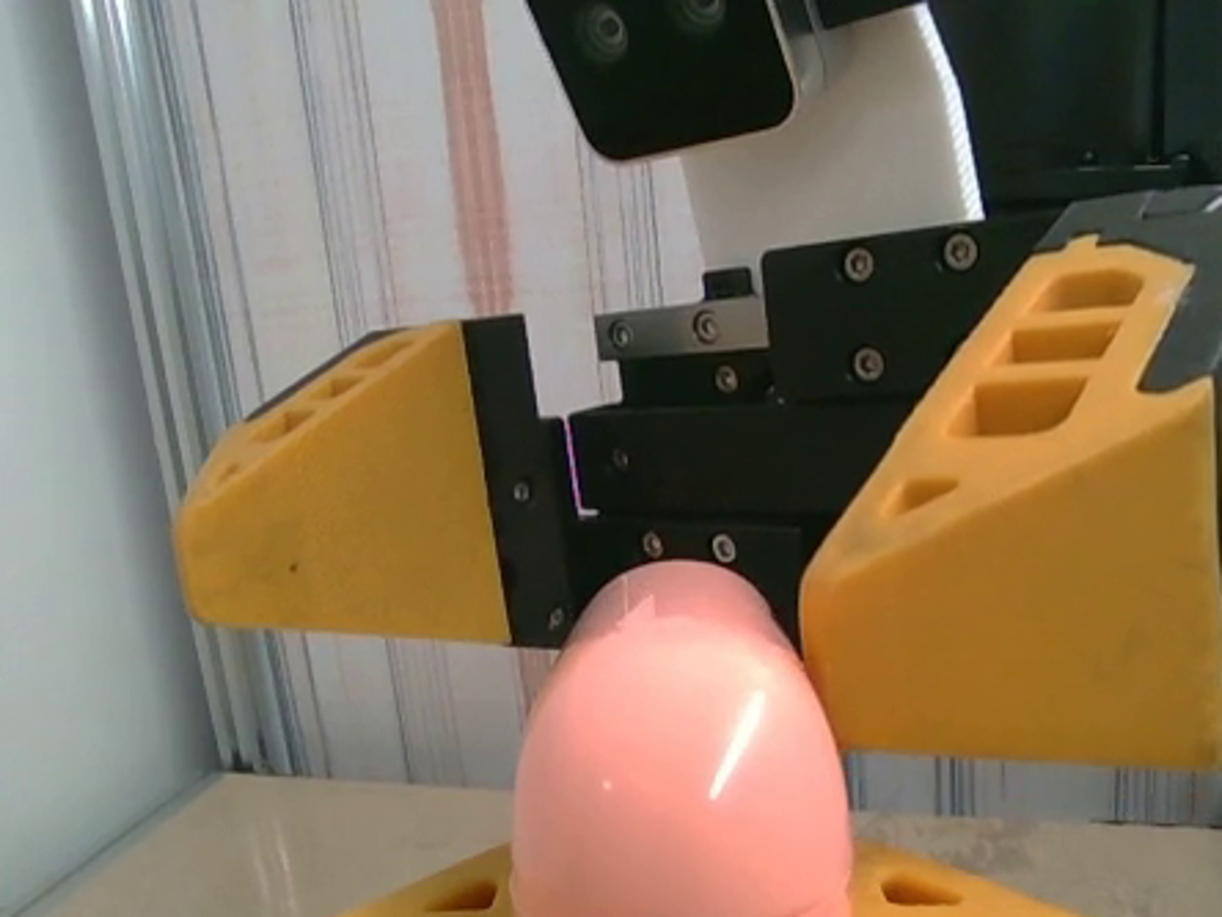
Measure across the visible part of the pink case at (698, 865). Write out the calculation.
Physical size ≈ 2.0 cm
Edge pixels: (515, 870), (848, 862)
Size in the image = √((848 − 515)² + (870 − 862)²) = 333 px
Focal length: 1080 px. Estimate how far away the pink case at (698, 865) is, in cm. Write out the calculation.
Depth = focal length × physical size / size in the image = 1080 × 2.0 / 333 = 6.5 cm
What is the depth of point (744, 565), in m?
0.18
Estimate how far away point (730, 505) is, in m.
0.19
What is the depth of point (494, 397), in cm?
18.8
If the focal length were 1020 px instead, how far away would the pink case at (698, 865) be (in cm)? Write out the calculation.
Depth = focal length × physical size / size in the image = 1020 × 2.0 / 333 = 6.1 cm
